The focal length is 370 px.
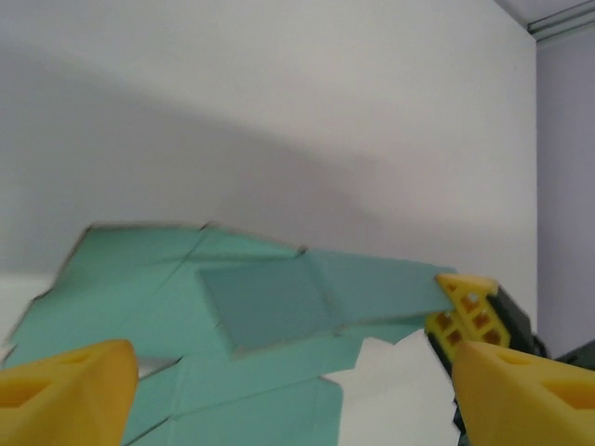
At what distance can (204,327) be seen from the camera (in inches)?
9.70

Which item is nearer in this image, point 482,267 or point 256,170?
point 256,170

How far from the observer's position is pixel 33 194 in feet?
0.63

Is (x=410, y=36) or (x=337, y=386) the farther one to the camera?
(x=410, y=36)

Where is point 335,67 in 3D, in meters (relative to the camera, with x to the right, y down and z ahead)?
(0.039, -0.148, 0.346)

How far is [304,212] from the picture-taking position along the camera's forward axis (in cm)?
31.9

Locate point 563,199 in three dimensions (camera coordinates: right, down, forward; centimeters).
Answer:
(48.7, -4.3, 65.2)

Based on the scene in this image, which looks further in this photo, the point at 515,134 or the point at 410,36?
the point at 515,134

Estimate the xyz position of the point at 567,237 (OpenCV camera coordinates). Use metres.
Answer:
(0.489, 0.026, 0.646)

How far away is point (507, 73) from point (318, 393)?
0.63 meters

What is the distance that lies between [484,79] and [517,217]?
10.28 inches

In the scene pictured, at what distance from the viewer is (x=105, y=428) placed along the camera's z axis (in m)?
0.08

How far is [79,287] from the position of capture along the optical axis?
0.656 ft

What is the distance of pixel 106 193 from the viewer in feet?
0.70

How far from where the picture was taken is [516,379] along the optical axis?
70mm

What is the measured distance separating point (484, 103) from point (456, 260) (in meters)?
0.26

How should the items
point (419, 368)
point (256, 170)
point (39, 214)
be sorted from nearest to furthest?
point (39, 214) < point (256, 170) < point (419, 368)

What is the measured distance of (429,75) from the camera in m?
0.46

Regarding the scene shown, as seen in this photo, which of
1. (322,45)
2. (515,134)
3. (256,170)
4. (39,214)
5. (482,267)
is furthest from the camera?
(515,134)

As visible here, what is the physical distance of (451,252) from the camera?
495 millimetres

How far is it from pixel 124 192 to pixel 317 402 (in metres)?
0.24

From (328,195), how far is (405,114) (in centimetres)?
16.6

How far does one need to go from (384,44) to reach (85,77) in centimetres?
31.2
